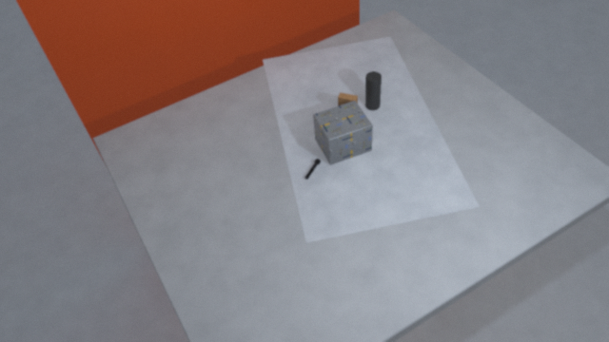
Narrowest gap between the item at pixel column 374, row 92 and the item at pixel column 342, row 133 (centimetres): 6 cm
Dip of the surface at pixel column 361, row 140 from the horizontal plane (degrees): 90 degrees
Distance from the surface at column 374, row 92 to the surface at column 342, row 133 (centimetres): 16 cm
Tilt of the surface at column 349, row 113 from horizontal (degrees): 0 degrees
